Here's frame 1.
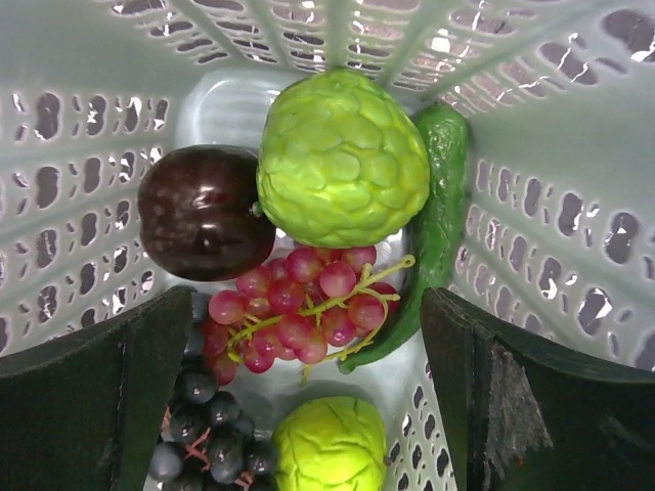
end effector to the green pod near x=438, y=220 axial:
2 inches
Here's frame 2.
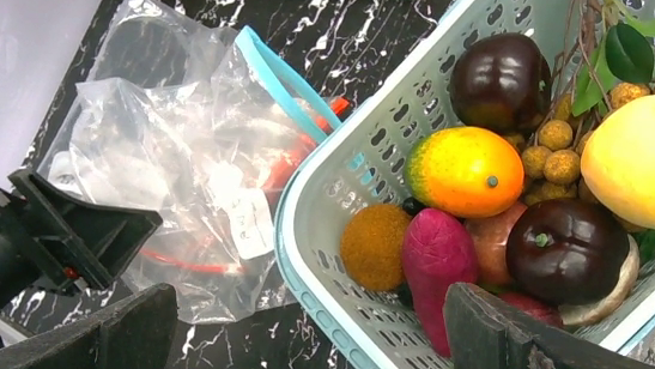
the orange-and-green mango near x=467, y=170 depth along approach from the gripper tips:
5 inches
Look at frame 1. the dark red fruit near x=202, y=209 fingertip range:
2 inches
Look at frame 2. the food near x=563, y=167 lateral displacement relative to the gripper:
Right by 6 inches
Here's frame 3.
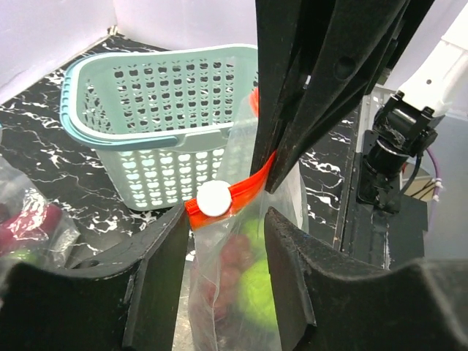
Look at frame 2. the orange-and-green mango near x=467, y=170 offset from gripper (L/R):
Right by 3 inches
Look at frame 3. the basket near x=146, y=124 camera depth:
20 inches
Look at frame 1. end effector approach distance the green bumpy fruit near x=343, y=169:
1 inch
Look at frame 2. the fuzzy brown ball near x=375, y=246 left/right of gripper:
Right
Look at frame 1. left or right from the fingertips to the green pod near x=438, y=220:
Right
